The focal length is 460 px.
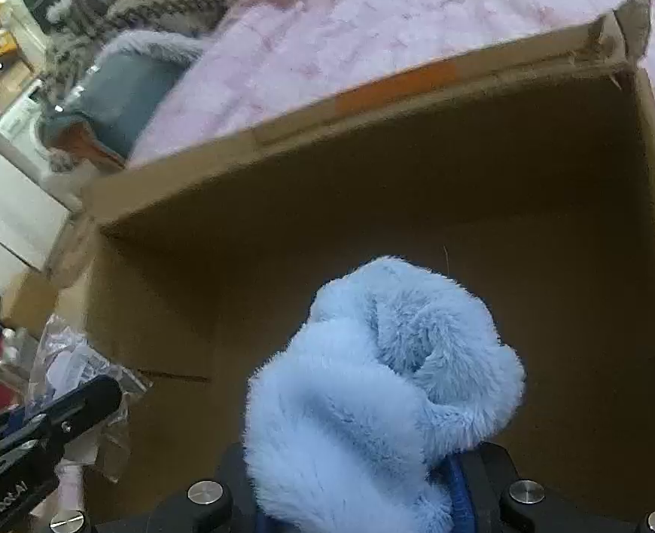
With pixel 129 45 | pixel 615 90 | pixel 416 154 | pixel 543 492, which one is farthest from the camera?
pixel 129 45

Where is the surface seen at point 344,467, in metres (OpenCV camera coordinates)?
(0.003, 0.036, 0.078)

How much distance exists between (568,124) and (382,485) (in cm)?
12.9

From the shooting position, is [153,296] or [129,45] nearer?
[153,296]

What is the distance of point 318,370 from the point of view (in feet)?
0.29

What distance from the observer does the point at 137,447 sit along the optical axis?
0.25 meters

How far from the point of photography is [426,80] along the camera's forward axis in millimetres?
308

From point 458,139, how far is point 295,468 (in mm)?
126

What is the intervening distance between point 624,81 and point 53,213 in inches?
118.15

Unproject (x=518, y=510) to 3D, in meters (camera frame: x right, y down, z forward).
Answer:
(0.033, 0.043, 0.068)

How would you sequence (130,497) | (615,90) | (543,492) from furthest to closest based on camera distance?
(130,497)
(615,90)
(543,492)

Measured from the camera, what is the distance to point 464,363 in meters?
0.09

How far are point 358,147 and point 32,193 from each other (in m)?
2.89

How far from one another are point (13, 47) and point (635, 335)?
344.3 centimetres

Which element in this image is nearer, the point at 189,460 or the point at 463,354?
the point at 463,354

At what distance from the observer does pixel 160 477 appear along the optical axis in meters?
0.26

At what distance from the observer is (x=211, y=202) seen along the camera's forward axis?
22.0cm

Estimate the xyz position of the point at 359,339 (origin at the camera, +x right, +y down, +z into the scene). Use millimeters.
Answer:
(7, 16, 98)

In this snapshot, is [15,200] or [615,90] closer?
[615,90]

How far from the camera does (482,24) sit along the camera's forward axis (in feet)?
1.55

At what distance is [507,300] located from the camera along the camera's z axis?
21.2cm

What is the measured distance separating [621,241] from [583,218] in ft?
0.07

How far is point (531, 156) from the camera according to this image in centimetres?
16.2
